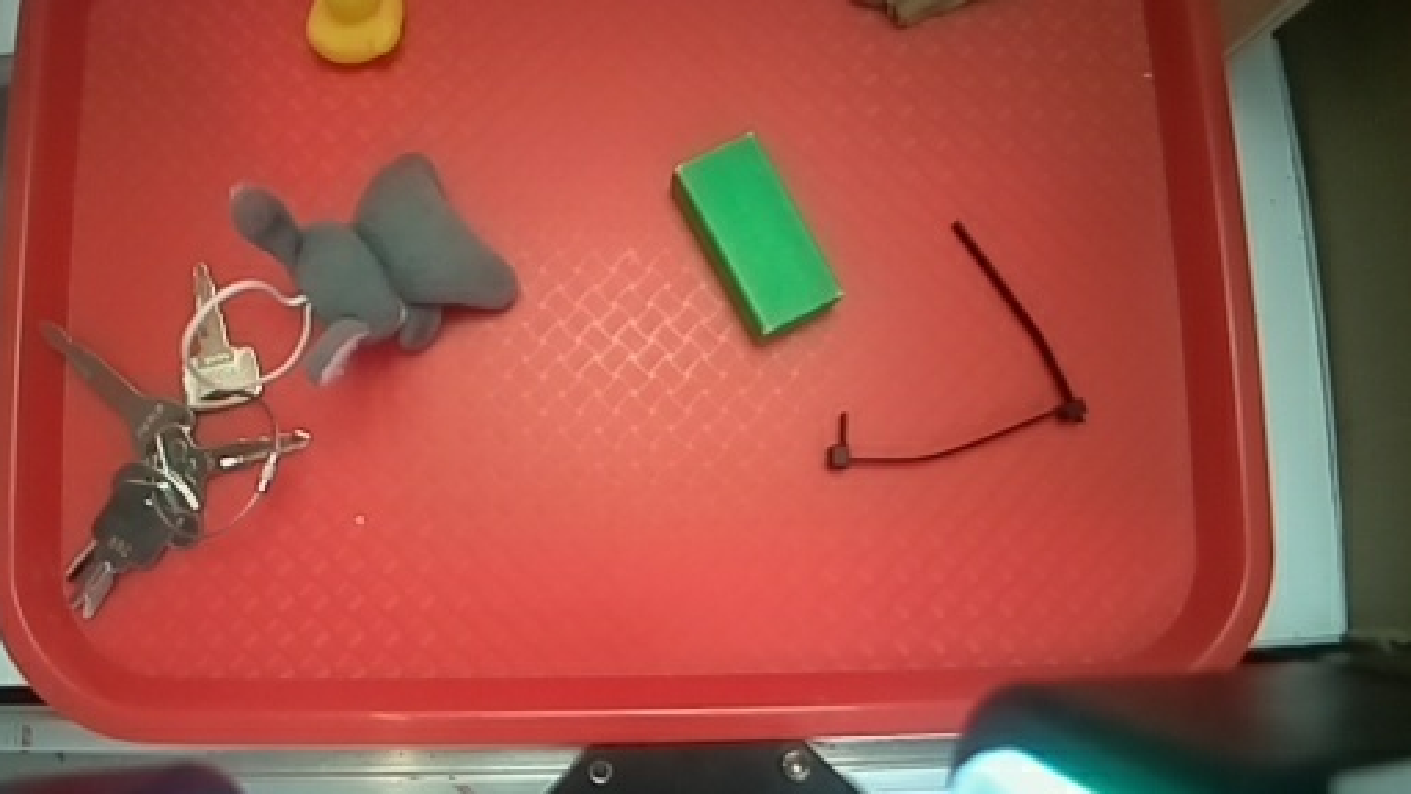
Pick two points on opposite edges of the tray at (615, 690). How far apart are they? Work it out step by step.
Actual size ≈ 40.3 cm
Edges: (1, 295), (1249, 281)
Size in pixels = √((1249 − 1)² + (295 − 281)²) = 1248 px
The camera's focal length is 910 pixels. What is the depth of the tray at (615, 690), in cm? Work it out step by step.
Distance = focal length × actual size ÷ size in pixels = 910 × 40.3 ÷ 1248 = 29.4 cm
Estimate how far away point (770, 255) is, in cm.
28.0
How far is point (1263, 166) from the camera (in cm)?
31.2
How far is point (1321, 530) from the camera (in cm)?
30.1
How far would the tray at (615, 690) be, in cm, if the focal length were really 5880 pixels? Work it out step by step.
Distance = focal length × actual size ÷ size in pixels = 5880 × 40.3 ÷ 1248 = 189.9 cm
